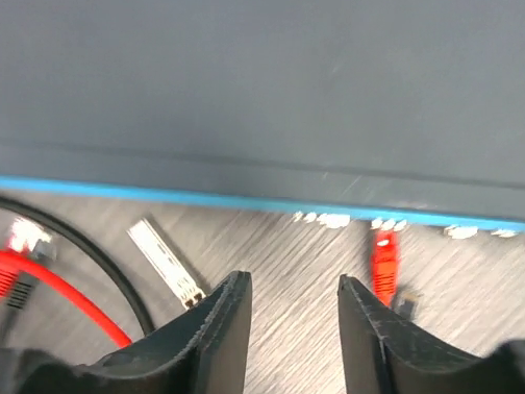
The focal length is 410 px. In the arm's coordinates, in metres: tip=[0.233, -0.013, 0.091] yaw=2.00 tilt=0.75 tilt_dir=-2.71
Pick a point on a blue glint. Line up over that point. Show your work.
Blue glint: pixel (127, 191)
Spot straight below the gripper: (295, 247)
Error right in the picture ≈ -0.077 m
Error up in the picture ≈ 0.032 m
Picture right, in the arm's axes = (cos(yaw), sin(yaw)) = (cos(2.00), sin(2.00)) = (-0.416, 0.909)
Picture up, in the arm's axes = (-sin(yaw), cos(yaw)) = (-0.909, -0.416)
Move = error right × picture right + error up × picture up = -0.077 × (-0.416, 0.909) + 0.032 × (-0.909, -0.416) = (0.003, -0.083) m
New position = tip + move = (0.233, -0.013) + (0.003, -0.083) = (0.236, -0.096) m
Distance to move = √(0.003² + (-0.083)²) = 0.083 m
Lined up before the move (within 0.02 m)? 0.083 ≥ 0.02, so no
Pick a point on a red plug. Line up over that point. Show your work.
Red plug: pixel (383, 256)
Spot straight below the gripper: (295, 247)
Error right in the picture ≈ 0.046 m
Error up in the picture ≈ -0.003 m
Picture right, in the arm's axes = (cos(yaw), sin(yaw)) = (cos(2.00), sin(2.00)) = (-0.416, 0.909)
Picture up, in the arm's axes = (-sin(yaw), cos(yaw)) = (-0.909, -0.416)
Move = error right × picture right + error up × picture up = 0.046 × (-0.416, 0.909) + (-0.003) × (-0.909, -0.416) = (-0.016, 0.043) m
New position = tip + move = (0.233, -0.013) + (-0.016, 0.043) = (0.217, 0.030) m
Distance to move = √((-0.016)² + 0.043²) = 0.046 m
Lined up before the move (within 0.02 m)? 0.046 ≥ 0.02, so no
